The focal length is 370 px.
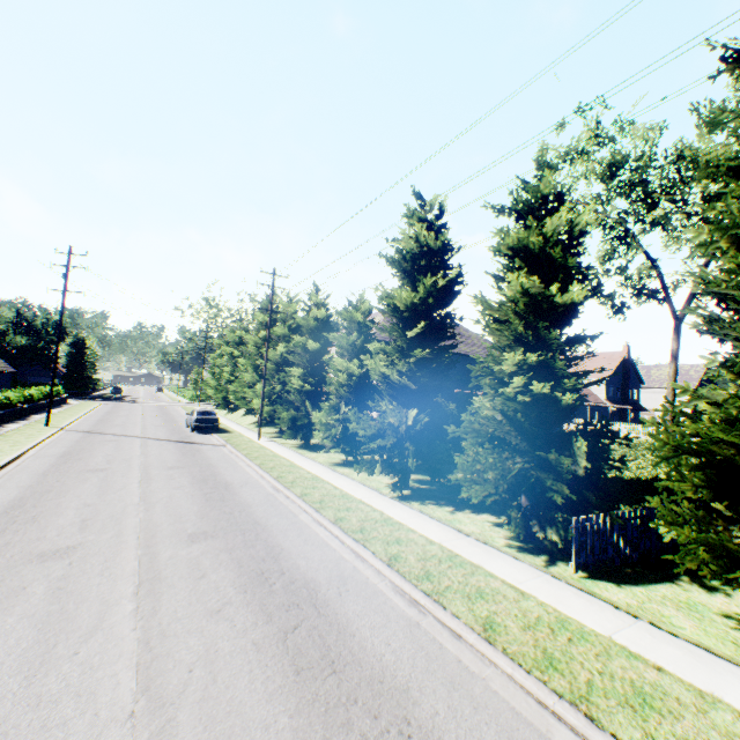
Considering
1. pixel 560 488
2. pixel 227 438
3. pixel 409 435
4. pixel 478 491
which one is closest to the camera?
pixel 560 488

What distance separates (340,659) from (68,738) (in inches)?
118

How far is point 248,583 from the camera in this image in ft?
22.8

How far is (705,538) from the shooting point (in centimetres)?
628

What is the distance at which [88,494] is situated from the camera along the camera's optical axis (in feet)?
37.4

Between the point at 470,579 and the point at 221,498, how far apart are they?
8.15 m

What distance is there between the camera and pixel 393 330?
14.5 meters

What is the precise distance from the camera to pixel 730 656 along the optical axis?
18.7ft

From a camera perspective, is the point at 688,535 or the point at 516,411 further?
the point at 516,411

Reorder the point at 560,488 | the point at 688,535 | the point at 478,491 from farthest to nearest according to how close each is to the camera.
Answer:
the point at 478,491, the point at 560,488, the point at 688,535

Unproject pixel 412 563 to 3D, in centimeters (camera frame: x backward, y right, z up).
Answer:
(-807, 92, -422)

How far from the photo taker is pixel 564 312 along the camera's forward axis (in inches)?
383

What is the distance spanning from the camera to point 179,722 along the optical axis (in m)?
4.02

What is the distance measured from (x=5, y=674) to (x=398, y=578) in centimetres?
576

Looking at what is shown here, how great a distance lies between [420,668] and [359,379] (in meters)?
14.7

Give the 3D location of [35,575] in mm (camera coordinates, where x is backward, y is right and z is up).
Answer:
(-6684, -6047, -3707)

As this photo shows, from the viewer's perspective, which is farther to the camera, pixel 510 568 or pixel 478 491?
pixel 478 491

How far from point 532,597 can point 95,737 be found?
675 centimetres

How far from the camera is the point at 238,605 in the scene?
624 centimetres

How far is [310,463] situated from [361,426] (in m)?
5.41

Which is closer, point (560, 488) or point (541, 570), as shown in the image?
point (541, 570)

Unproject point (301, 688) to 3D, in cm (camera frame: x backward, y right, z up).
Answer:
(-460, -85, -396)

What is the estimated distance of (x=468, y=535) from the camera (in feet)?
32.9
